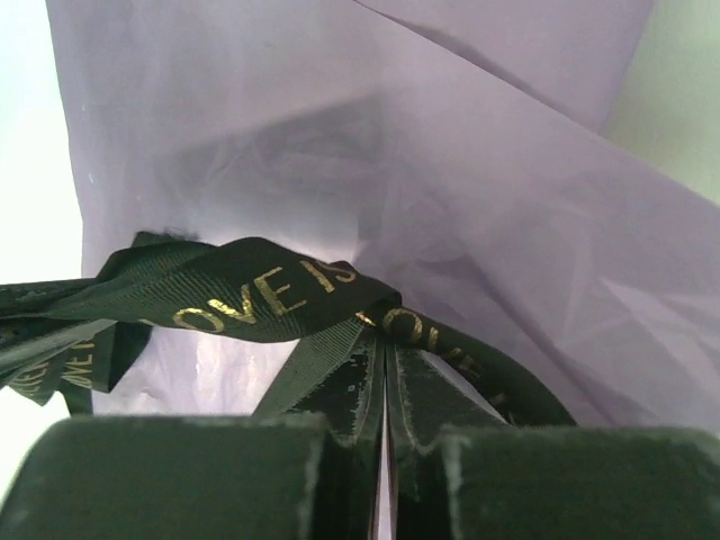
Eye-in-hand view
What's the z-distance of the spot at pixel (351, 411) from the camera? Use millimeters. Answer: 78
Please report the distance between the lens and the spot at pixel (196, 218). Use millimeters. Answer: 184
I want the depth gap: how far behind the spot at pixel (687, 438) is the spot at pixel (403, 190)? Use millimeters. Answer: 105
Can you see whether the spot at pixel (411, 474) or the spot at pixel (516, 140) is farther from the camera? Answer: spot at pixel (516, 140)
